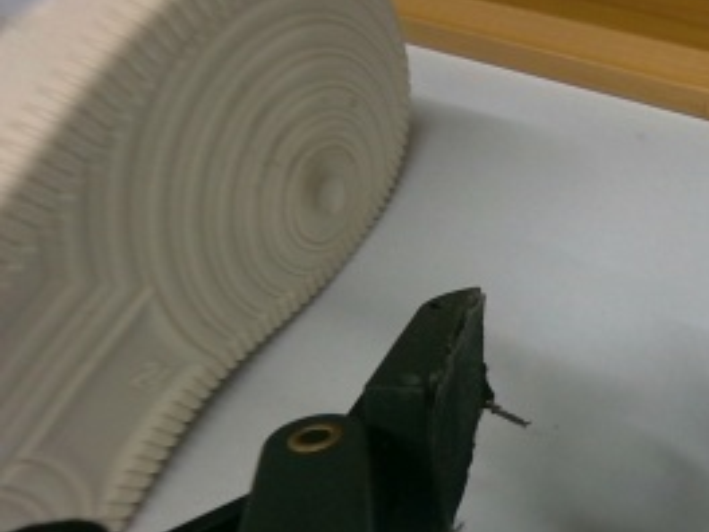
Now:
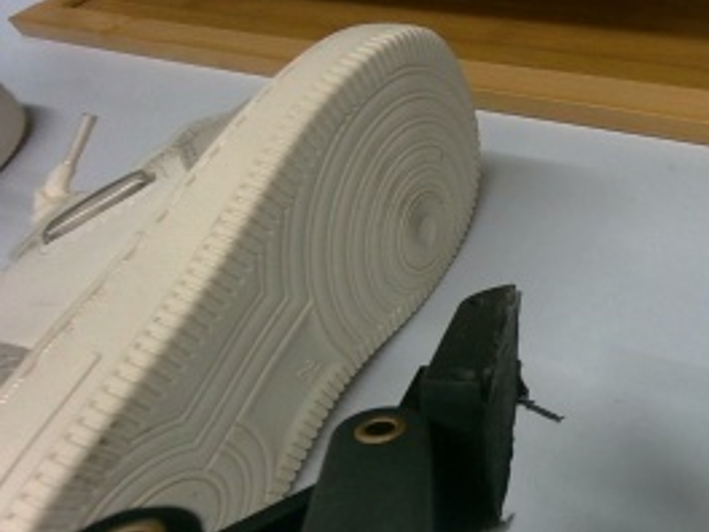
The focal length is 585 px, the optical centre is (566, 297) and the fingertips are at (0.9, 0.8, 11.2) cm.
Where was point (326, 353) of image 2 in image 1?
[178, 353]
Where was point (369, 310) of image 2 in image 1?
[244, 296]
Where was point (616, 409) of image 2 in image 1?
[595, 413]
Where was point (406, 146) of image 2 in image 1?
[300, 85]
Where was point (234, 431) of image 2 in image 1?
[19, 468]
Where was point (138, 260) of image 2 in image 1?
out of view
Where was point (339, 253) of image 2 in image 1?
[194, 225]
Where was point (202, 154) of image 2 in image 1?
out of view
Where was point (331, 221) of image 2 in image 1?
[178, 182]
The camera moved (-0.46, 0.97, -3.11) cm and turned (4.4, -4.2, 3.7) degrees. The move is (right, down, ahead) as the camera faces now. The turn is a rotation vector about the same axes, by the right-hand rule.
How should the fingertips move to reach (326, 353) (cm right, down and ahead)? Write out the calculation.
Match in image 1: (178, 353)
Lens distortion: small
With the camera's turn undone = (178, 353) rotated by (-4.4, 4.2, -3.7) degrees = (239, 418)
Shift in x = 239 − 326 = -87 px
Pixels from centre = 239 − 566 = -327 px
Depth = (focal length × move right − pixels from centre × move ahead) / shift = (585 × (-0.46) − (-327) × (-3.11)) / (-87) = (-269.1 − 1016.97) / (-87) = -1286.07 / (-87) = 14.8 cm
Right of the camera = (x − centre x) × depth / focal length = (326 − 566) × 14.8 / 585 = -6.1 cm
Down from the camera = (y − centre y) × depth / focal length = (353 − 297) × 14.8 / 585 = 1.4 cm
Offset = (right, down, depth) − fingertips = (-6.1, 1.4, 14.8) − (0.9, 0.8, 11.2) = (-7.0, 0.6, 3.6) cm
Between the fingers? no
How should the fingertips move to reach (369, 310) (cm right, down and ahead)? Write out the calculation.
Match in image 1: (244, 296)
Lens distortion: small
With the camera's turn undone = (244, 296) rotated by (-4.4, 4.2, -3.7) degrees = (299, 359)
Shift in x = 299 − 369 = -70 px
Pixels from centre = 299 − 566 = -267 px
Depth = (focal length × move right − pixels from centre × move ahead) / shift = (585 × (-0.46) − (-267) × (-3.11)) / (-70) = (-269.1 − 830.37) / (-70) = -1099.47 / (-70) = 15.7 cm
Right of the camera = (x − centre x) × depth / focal length = (369 − 566) × 15.7 / 585 = -5.3 cm
Down from the camera = (y − centre y) × depth / focal length = (310 − 297) × 15.7 / 585 = 0.3 cm
Offset = (right, down, depth) − fingertips = (-5.3, 0.3, 15.7) − (0.9, 0.8, 11.2) = (-6.2, -0.5, 4.5) cm
Between the fingers? no
